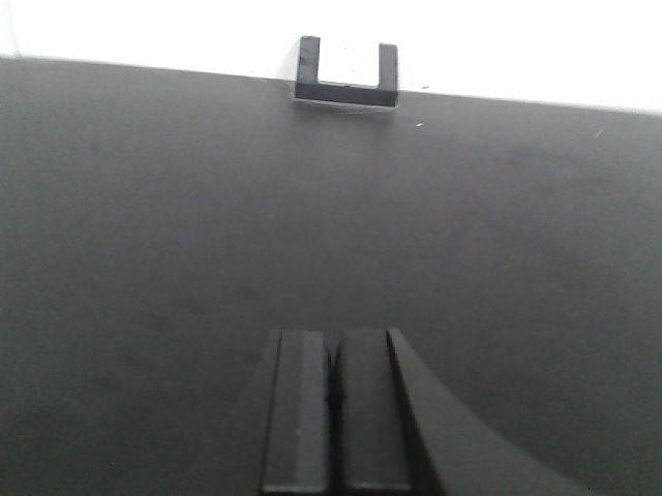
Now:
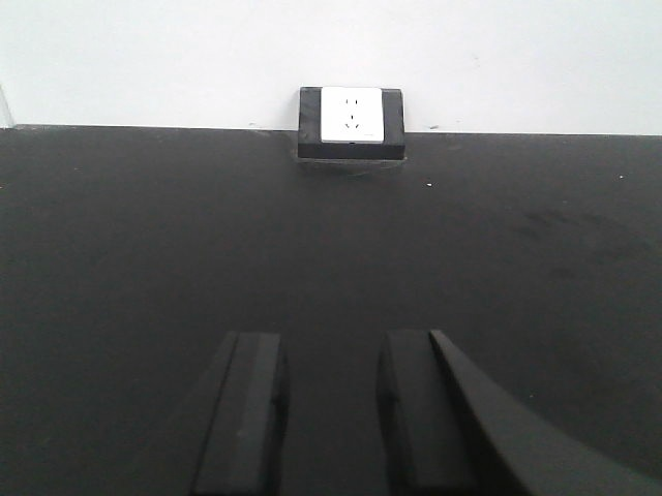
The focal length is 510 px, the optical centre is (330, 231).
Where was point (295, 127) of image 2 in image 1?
[292, 76]
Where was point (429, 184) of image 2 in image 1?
[420, 124]
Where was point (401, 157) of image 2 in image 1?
[394, 105]
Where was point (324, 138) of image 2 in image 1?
[321, 80]
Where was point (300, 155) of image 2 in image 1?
[297, 96]
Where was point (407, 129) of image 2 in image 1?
[400, 83]
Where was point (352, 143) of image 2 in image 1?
[347, 86]
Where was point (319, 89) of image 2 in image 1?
[318, 38]
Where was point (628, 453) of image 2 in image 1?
[604, 308]
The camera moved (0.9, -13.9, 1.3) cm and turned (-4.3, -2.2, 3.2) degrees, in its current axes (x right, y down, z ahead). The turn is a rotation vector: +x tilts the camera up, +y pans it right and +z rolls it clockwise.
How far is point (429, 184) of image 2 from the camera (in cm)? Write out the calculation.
Same point in image 1: (420, 124)
Lens distortion: small
Corrected for the turn = (420, 124) rotated by (4.3, 2.2, -3.2) degrees = (435, 77)
Shift in y = 77 - 184 = -107 px
Pixels from centre = 77 - 231 = -154 px
Depth = (focal length * move down - pixels from centre * move ahead) / shift = (510 * (-13.9) - (-154) * 1.3) / (-107) = (-7089 - (-200.2)) / (-107) = -6888.8 / (-107) = 64.4 cm
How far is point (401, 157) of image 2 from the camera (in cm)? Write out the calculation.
Same point in image 1: (394, 105)
Lens distortion: small
Corrected for the turn = (394, 105) rotated by (4.3, 2.2, -3.2) degrees = (407, 59)
Shift in y = 59 - 157 = -98 px
Pixels from centre = 59 - 231 = -172 px
Depth = (focal length * move down - pixels from centre * move ahead) / shift = (510 * (-13.9) - (-172) * 1.3) / (-98) = (-7089 - (-223.6)) / (-98) = -6865.4 / (-98) = 70.1 cm
